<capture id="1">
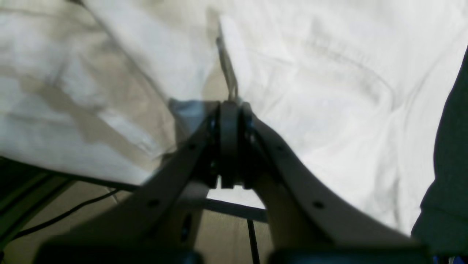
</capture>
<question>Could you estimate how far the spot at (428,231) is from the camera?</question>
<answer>19.1 centimeters</answer>
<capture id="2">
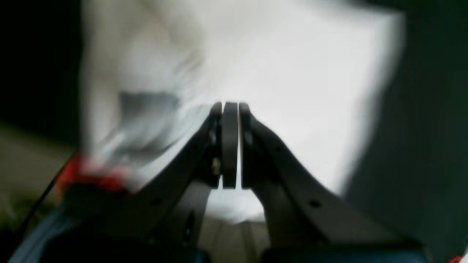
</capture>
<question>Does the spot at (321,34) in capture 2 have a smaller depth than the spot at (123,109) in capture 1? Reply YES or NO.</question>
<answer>NO</answer>
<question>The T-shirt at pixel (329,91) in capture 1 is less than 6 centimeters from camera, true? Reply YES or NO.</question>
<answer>NO</answer>
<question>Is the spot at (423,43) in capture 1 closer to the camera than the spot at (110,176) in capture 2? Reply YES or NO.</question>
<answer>YES</answer>
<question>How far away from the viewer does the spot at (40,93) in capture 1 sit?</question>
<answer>12.7 centimeters</answer>
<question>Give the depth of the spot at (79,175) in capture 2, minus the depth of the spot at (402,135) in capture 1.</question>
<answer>4.0 centimeters</answer>
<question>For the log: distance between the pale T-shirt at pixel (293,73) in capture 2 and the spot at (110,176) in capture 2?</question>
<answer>20.3 centimeters</answer>
